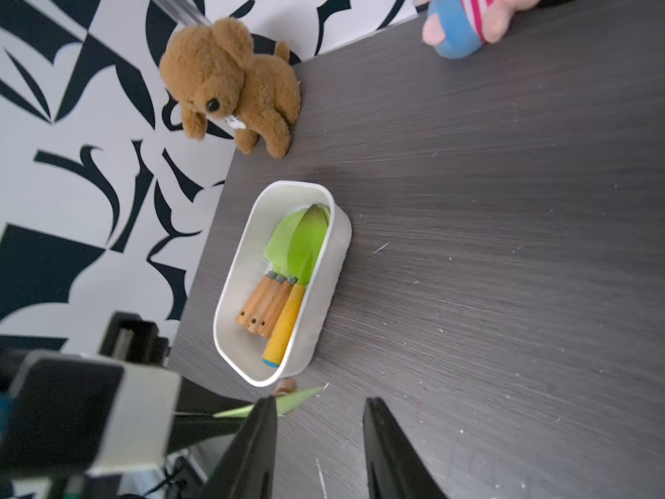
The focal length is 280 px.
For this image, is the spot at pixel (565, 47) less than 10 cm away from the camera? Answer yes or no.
no

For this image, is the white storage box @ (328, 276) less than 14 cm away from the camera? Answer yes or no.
no

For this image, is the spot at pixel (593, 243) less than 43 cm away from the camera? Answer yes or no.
yes

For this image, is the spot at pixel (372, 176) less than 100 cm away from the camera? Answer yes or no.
yes

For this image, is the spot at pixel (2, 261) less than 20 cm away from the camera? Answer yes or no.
no

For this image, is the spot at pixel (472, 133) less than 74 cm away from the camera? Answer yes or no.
yes

